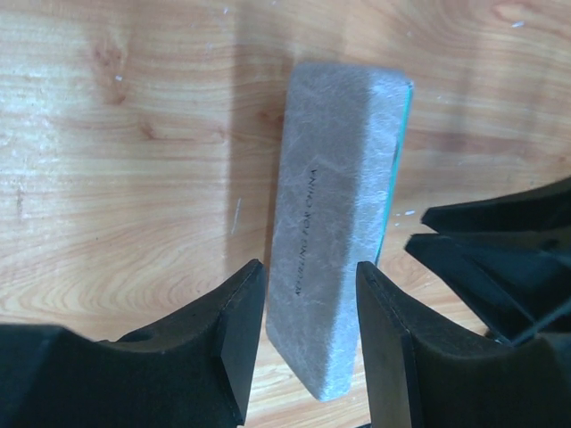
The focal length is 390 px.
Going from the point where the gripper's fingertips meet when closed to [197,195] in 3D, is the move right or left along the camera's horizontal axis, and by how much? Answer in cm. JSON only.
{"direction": "left", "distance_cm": 5.7}

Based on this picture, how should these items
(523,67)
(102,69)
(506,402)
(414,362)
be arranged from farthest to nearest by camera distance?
(523,67) → (102,69) → (414,362) → (506,402)

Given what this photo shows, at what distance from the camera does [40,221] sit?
0.189 meters

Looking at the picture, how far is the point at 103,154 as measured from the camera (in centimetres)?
18.9

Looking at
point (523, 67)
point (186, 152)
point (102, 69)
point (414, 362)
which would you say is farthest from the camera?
point (523, 67)

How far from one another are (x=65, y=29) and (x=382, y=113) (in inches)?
5.37

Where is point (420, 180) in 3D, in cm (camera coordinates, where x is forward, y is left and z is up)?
(27.5, -9.9, 2.4)

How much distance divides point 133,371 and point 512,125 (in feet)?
1.076

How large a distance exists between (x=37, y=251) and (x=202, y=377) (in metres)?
0.165

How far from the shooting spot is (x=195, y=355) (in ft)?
0.210

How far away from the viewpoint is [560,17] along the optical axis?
10.75 inches

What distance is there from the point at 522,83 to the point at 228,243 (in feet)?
0.818

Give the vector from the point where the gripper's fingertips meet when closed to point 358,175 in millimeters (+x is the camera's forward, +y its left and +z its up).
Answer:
(9, -20, 36)

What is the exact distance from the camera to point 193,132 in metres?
0.202

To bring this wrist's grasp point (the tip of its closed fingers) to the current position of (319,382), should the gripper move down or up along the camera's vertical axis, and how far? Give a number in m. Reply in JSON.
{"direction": "down", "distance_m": 0.066}

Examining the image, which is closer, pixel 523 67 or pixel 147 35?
pixel 147 35

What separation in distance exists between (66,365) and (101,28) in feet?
0.574

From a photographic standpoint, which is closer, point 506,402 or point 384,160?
point 506,402

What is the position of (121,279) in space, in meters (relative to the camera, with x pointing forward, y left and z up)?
(0.214, 0.088, -0.036)

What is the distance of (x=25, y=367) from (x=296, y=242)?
16.7 centimetres

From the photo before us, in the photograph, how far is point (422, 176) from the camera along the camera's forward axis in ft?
0.898

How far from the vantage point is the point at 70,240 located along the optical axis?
0.197 meters

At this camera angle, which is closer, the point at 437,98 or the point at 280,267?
the point at 280,267

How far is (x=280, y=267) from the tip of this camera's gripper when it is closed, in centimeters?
6.5

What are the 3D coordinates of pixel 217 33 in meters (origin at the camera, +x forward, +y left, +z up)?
(0.189, 0.033, 0.088)

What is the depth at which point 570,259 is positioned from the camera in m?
0.165

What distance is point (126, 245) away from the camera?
208mm
